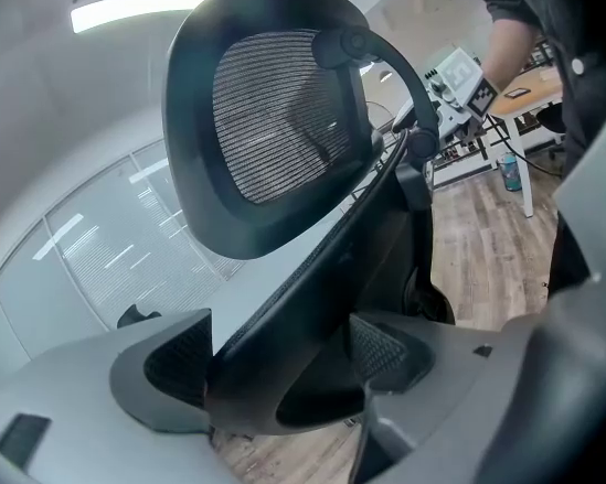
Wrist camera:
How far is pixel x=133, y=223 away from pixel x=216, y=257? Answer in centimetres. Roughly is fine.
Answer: About 82 centimetres.
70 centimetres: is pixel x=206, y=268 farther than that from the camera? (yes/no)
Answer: Yes.
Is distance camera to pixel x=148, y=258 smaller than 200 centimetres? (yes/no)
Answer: Yes.
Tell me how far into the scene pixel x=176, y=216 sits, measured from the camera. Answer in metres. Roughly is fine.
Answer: About 1.23 metres.
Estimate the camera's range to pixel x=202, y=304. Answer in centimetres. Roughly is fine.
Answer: About 127 centimetres.
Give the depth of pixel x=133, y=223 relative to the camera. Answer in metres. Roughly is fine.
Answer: About 0.98 metres.
